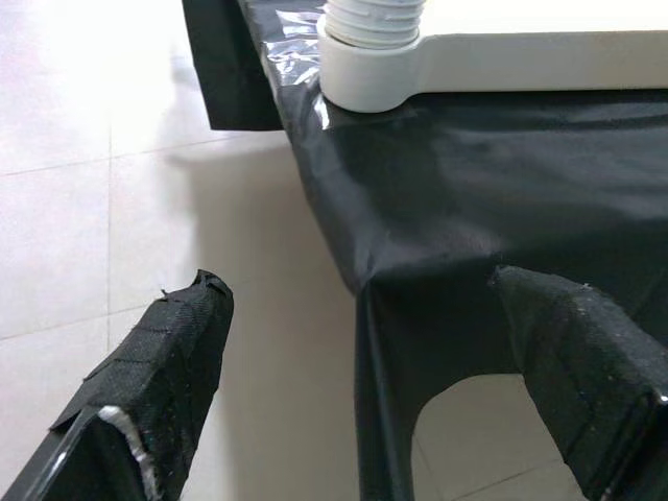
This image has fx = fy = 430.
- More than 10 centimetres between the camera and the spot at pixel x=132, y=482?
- Nope
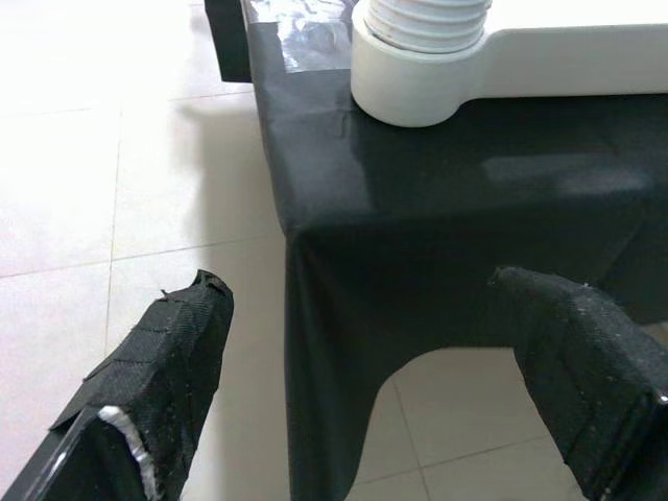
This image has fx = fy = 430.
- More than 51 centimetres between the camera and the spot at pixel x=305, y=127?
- Nope
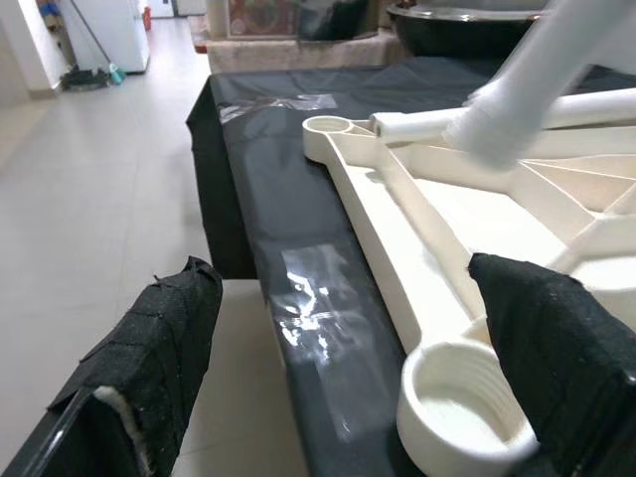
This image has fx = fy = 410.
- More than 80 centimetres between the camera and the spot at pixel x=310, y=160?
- Nope
